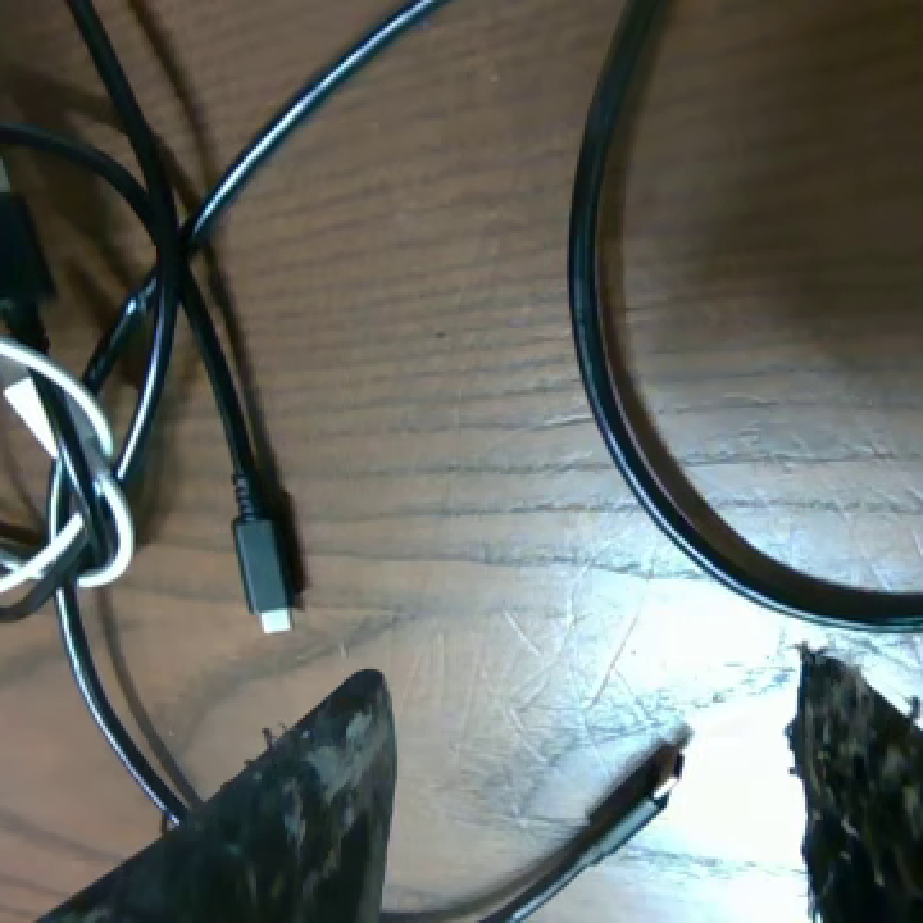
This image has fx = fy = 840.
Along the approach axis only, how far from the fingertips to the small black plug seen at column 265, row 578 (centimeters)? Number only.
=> 8.0
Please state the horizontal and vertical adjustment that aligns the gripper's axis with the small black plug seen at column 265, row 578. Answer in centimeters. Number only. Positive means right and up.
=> -6.7, -2.7
